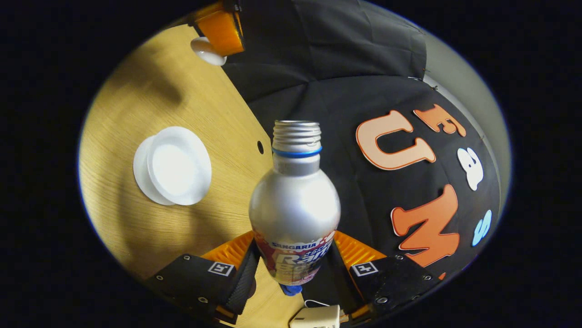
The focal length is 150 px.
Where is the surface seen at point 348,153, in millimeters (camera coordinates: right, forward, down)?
(210, 511, -58)

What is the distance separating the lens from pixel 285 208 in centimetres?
7.5

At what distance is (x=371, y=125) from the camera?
52.7 centimetres

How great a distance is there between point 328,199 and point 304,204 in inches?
0.63

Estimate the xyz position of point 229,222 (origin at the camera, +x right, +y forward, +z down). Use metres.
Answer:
(-0.116, 0.236, 0.116)

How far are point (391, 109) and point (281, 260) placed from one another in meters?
0.770

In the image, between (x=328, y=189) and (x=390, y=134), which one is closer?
(x=328, y=189)

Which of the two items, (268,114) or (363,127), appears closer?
(363,127)

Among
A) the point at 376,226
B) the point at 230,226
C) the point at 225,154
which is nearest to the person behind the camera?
the point at 230,226

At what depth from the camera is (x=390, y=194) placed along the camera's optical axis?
39.1 centimetres

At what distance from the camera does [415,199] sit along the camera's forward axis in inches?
13.52

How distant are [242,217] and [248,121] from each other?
1.265 feet

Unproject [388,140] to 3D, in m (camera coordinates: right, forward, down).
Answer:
(0.380, 0.474, -0.118)

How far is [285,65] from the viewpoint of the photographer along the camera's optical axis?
55.4 centimetres

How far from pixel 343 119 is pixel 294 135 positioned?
60.0 centimetres

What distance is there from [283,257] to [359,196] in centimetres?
41.3

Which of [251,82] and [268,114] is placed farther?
[268,114]

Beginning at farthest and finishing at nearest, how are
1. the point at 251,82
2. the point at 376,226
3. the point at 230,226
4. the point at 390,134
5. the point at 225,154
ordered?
the point at 251,82 > the point at 390,134 > the point at 376,226 > the point at 225,154 > the point at 230,226

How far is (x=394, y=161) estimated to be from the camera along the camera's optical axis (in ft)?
1.415

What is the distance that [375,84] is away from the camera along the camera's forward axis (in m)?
0.617

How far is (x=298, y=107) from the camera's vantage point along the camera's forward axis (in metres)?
0.681

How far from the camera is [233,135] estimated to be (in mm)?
368

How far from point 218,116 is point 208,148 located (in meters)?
0.122
